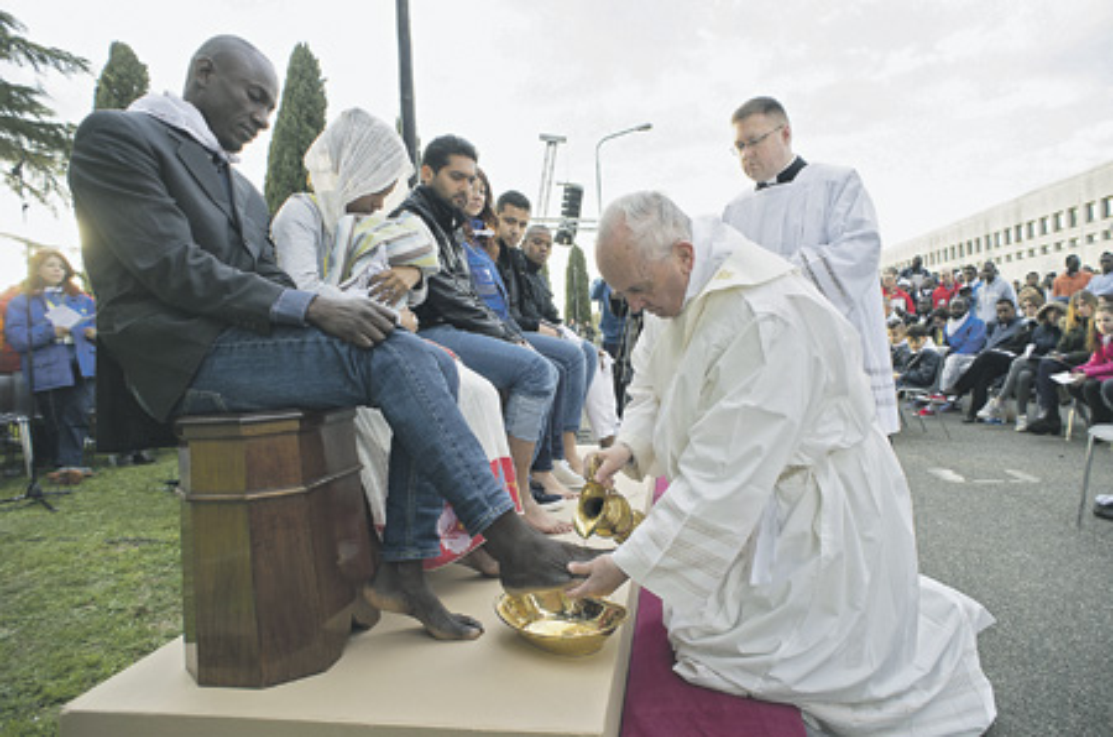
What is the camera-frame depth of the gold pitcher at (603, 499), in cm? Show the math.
Opposite edges: (591, 462), (642, 520)
Actual size across the line of sight ≈ 25.9 cm
Apparent size = √((642 - 591)² + (520 - 462)²) = 77 px
Focal length ≈ 670 px
Depth = focal length · actual size / apparent size = 670 · 25.9 / 77 = 225.4 cm
